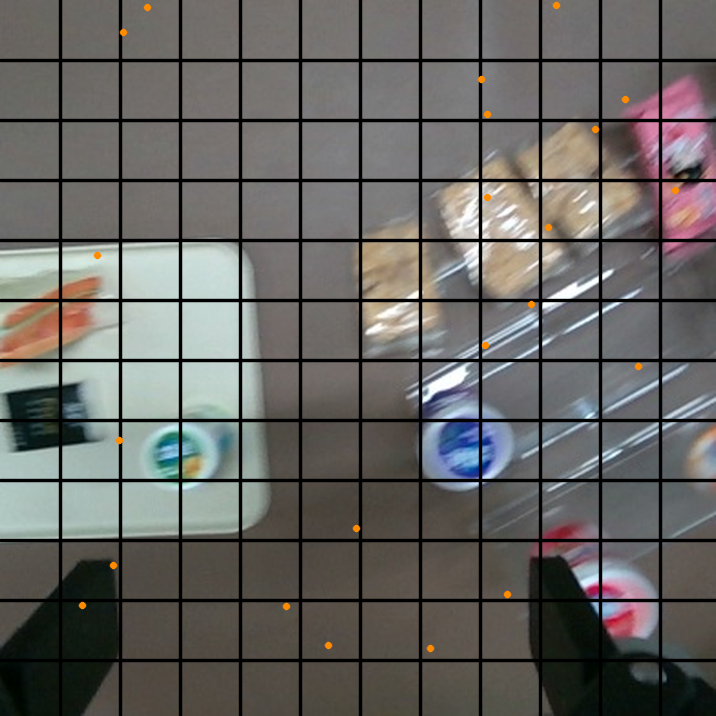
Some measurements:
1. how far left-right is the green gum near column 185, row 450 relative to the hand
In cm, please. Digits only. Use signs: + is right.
-13.9
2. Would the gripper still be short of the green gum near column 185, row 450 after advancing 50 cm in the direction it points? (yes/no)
no
